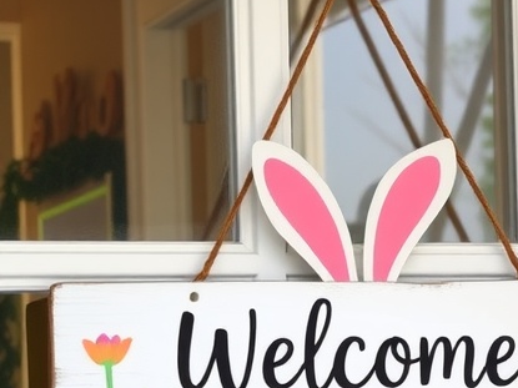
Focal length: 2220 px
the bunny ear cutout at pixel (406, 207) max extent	0.4 ft
